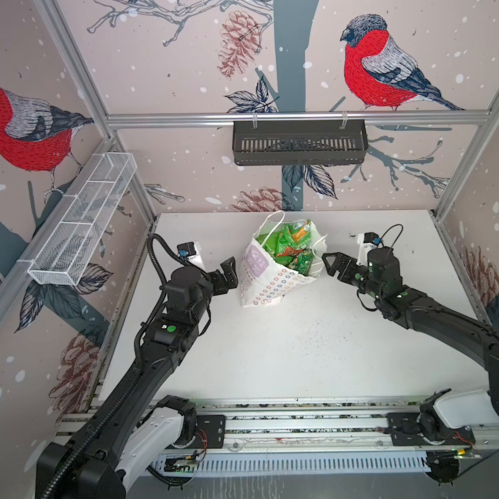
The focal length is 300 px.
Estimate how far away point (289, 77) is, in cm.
88.4
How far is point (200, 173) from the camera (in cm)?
112.0
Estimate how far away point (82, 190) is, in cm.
79.9
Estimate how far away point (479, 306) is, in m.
1.018
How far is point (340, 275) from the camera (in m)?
0.760
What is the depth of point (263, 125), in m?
0.938
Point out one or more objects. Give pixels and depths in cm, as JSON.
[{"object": "black hanging wire basket", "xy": [275, 143], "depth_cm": 107.6}, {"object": "aluminium frame crossbar", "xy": [117, 119], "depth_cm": 93.5}]
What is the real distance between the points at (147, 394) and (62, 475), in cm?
18.1
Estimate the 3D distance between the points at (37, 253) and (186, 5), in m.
0.688
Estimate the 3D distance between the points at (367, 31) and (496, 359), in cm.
81.6
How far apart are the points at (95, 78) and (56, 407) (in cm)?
88.6
